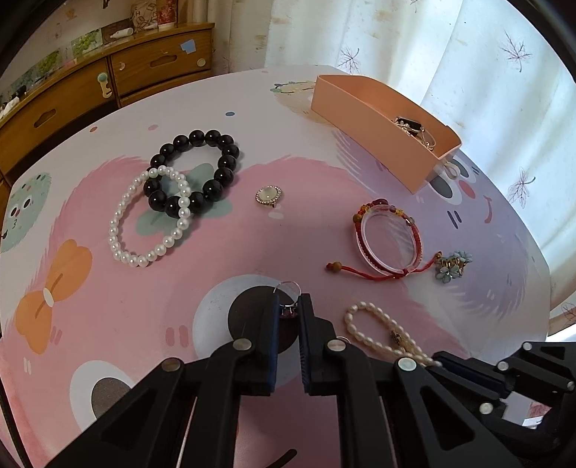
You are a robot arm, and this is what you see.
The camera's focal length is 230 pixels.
The oval brooch — depth? Report lengths in inches. Round it. Tell me briefly. Answer: In this image, the depth of the oval brooch is roughly 7 inches.
The peach box vs the point at column 343, row 379: is the first one farther from the camera? Answer: Yes.
